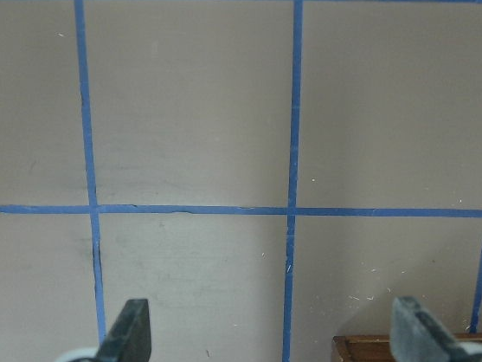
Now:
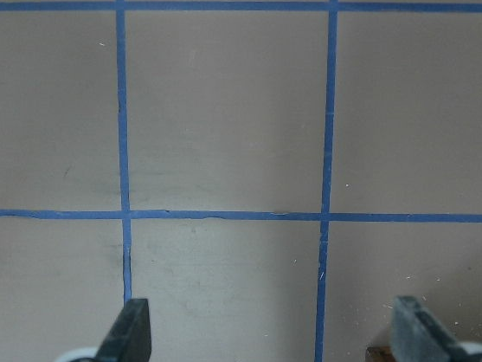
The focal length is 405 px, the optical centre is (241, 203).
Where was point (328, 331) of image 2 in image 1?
[295, 320]
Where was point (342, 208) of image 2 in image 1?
[308, 202]
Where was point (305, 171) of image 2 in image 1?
[271, 166]
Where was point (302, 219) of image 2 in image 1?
[269, 213]
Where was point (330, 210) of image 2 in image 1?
[297, 205]
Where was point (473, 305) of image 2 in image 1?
[437, 295]
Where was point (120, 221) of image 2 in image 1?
[88, 215]
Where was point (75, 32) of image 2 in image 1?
[33, 23]
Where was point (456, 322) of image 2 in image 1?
hidden
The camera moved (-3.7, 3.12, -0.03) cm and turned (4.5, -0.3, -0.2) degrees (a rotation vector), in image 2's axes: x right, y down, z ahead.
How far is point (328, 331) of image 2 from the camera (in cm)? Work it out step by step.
Match in image 1: (295, 320)
Lens distortion: small
With the camera's turn undone = (295, 320) rotated by (-4.5, 0.3, 0.2) degrees = (298, 356)
Parallax in x = 298 - 328 = -30 px
Pixels from centre = 298 - 241 = 57 px
Depth = (focal length * move right - pixels from centre * move ahead) / parallax = (405 * (-3.7) - 57 * (-0.03)) / (-30) = (-1498.5 - (-1.71)) / (-30) = -1496.79 / (-30) = 49.9 cm
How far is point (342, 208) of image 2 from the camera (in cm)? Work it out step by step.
Match in image 1: (308, 202)
Lens distortion: small
With the camera's turn undone = (308, 202) rotated by (-4.5, 0.3, 0.2) degrees = (310, 234)
Parallax in x = 310 - 342 = -32 px
Pixels from centre = 310 - 241 = 69 px
Depth = (focal length * move right - pixels from centre * move ahead) / parallax = (405 * (-3.7) - 69 * (-0.03)) / (-32) = (-1498.5 - (-2.07)) / (-32) = -1496.43 / (-32) = 46.8 cm
